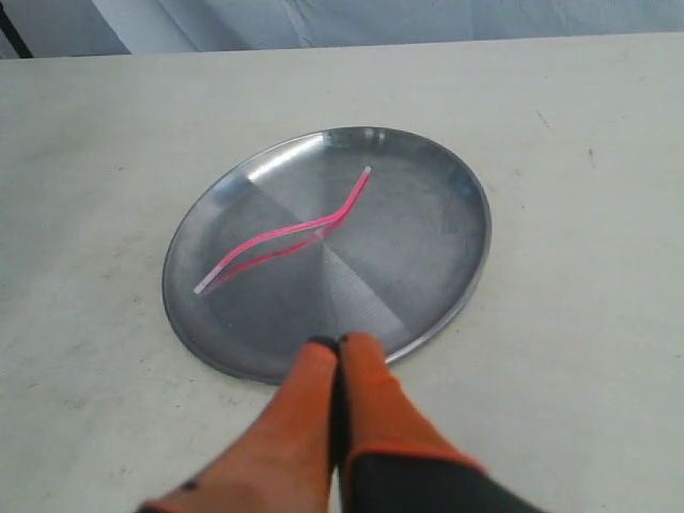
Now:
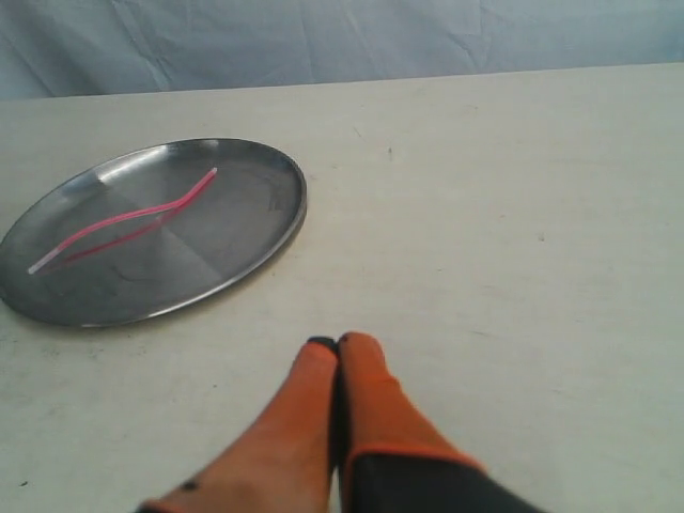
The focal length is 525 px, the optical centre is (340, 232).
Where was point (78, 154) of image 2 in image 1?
[226, 132]
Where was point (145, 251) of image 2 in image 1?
[309, 277]
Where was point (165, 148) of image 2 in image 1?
[318, 136]
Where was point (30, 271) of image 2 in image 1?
[196, 291]
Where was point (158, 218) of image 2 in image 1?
[318, 231]
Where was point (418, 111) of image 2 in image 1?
[623, 90]
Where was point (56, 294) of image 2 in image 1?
[224, 325]
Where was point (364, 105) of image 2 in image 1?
[548, 76]
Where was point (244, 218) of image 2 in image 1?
[414, 242]
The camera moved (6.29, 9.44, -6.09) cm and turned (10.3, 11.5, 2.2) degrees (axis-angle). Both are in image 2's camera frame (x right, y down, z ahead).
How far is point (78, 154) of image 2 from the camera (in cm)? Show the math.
In image 1: (226, 132)
Lens distortion: small
With the camera's turn undone = (226, 132) rotated by (-10.3, -11.5, -2.2) degrees = (110, 231)
Parallax in y = 231 − 154 = 77 px
Pixels from centre = 231 − 232 = -1 px
Depth = (focal length × move down − pixels from centre × move ahead) / parallax = (525 × 9.44 − (-1) × (-6.09)) / 77 = (4956 − 6.09) / 77 = 4949.91 / 77 = 64.3 cm
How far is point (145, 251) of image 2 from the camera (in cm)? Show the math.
In image 1: (309, 277)
Lens distortion: small
With the camera's turn undone = (309, 277) rotated by (-10.3, -11.5, -2.2) degrees = (201, 381)
Parallax in y = 381 − 251 = 130 px
Pixels from centre = 381 − 232 = 149 px
Depth = (focal length × move down − pixels from centre × move ahead) / parallax = (525 × 9.44 − 149 × (-6.09)) / 130 = (4956 − (-907.41)) / 130 = 5863.41 / 130 = 45.1 cm
